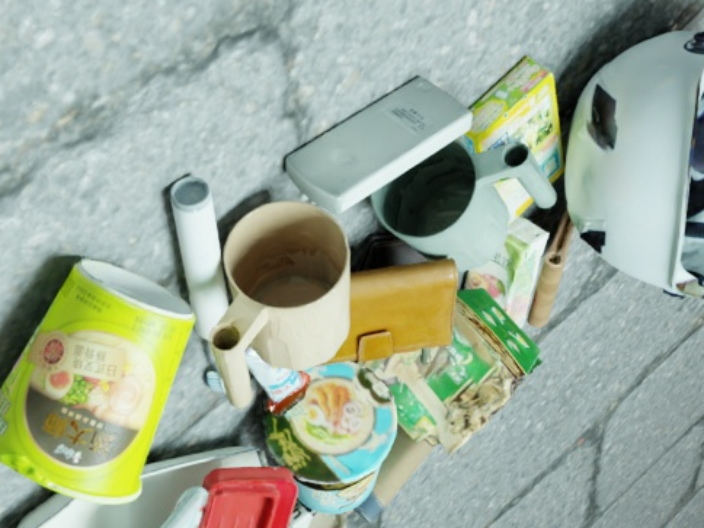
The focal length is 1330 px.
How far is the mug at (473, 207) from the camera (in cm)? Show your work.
Endpoints: (398, 238), (527, 148)
Actual span ≈ 12.0 cm
Apparent span = √((527 - 398)² + (238 - 148)²) = 157 px
Distance from the camera = focal length · actual span / apparent span = 1330 · 12.0 / 157 = 101.7 cm
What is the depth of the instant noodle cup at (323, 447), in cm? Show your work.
Endpoints: (331, 363), (331, 514)
Actual span ≈ 12.6 cm
Apparent span = 514 - 363 = 151 px
Distance from the camera = focal length · actual span / apparent span = 1330 · 12.6 / 151 = 111.0 cm
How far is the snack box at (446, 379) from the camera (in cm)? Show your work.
Endpoints: (400, 431), (521, 327)
Actual span ≈ 13.8 cm
Apparent span = √((521 - 400)² + (431 - 327)²) = 160 px
Distance from the camera = focal length · actual span / apparent span = 1330 · 13.8 / 160 = 114.7 cm
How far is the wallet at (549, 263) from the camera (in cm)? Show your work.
Endpoints: (568, 215), (535, 328)
Actual span ≈ 11.0 cm
Apparent span = √((568 - 535)² + (328 - 215)²) = 118 px
Distance from the camera = focal length · actual span / apparent span = 1330 · 11.0 / 118 = 124.0 cm
